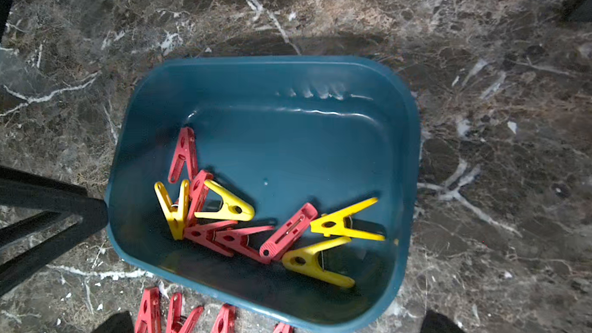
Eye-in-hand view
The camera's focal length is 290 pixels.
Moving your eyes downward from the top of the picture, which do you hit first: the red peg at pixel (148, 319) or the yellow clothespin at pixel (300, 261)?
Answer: the yellow clothespin
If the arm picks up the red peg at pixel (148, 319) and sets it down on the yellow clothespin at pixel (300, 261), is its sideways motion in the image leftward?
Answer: no
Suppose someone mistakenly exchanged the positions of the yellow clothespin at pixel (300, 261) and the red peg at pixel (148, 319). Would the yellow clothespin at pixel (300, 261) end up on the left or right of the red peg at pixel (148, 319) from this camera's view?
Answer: left
